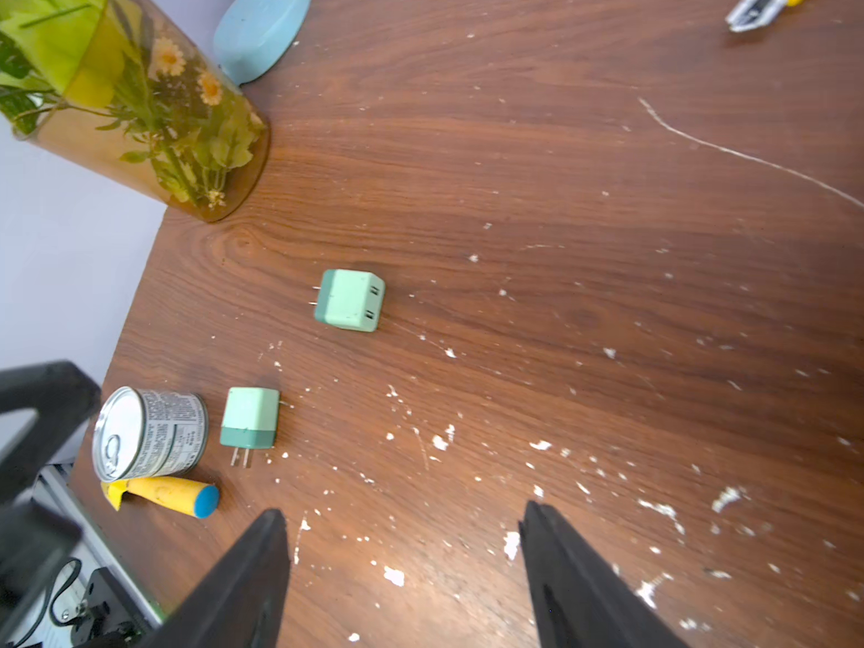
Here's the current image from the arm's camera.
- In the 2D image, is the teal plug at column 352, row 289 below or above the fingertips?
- In the 2D image, the teal plug at column 352, row 289 is above the fingertips.
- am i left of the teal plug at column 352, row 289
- No
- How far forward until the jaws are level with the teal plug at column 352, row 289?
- I'd say 22cm.
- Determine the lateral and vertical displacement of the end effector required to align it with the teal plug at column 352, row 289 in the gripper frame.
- The gripper should go 3cm to the left and 3cm down.
